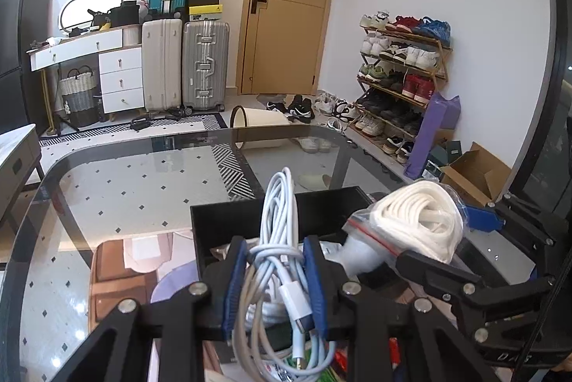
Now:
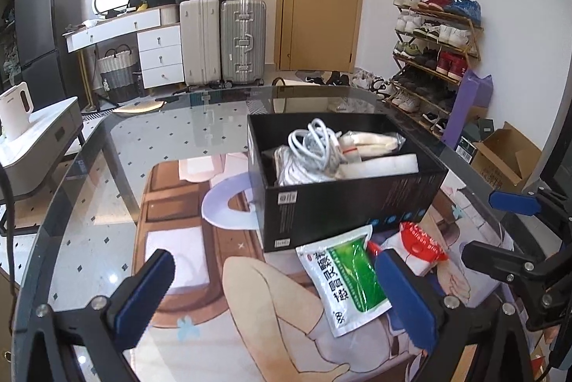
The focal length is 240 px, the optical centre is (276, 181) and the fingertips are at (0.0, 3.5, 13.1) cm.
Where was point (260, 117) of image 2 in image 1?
[204, 208]
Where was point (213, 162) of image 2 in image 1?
[160, 245]
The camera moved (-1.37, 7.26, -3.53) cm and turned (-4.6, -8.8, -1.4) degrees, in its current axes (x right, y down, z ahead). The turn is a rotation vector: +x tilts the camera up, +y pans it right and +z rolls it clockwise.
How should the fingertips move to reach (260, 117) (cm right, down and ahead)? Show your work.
Match in image 1: (204, 208)
Lens distortion: small
With the camera's turn undone = (204, 208) rotated by (4.6, 8.8, 1.4) degrees = (243, 187)
Disparity in y = 187 - 117 = 70 px
Pixels from centre = 187 - 181 = 6 px
Depth = (focal length * move down - pixels from centre * move ahead) / disparity = (240 * 7.26 - 6 * (-3.53)) / 70 = (1742.4 - (-21.18)) / 70 = 1763.58 / 70 = 25.2 cm
Right of the camera = (x - centre x) * depth / focal length = (260 - 276) * 25.2 / 240 = -1.7 cm
Down from the camera = (y - centre y) * depth / focal length = (117 - 181) * 25.2 / 240 = -6.7 cm
Offset = (right, down, depth) - fingertips = (-1.7, -6.7, 25.2) - (0.0, 3.5, 13.1) = (-1.7, -10.2, 12.1) cm
Would the fingertips close on that exact spot? no
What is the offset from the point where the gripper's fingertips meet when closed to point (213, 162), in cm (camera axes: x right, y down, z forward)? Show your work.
Match in image 1: (160, 245)
Lens distortion: too large to triangulate
Depth by eye: about 29.9 cm
Right of the camera: about -8.0 cm
Down from the camera: about -2.3 cm
Offset = (right, down, depth) - fingertips = (-8.0, -2.3, 29.9) - (0.0, 3.5, 13.1) = (-8.0, -5.8, 16.8) cm
Would the fingertips close on that exact spot? no
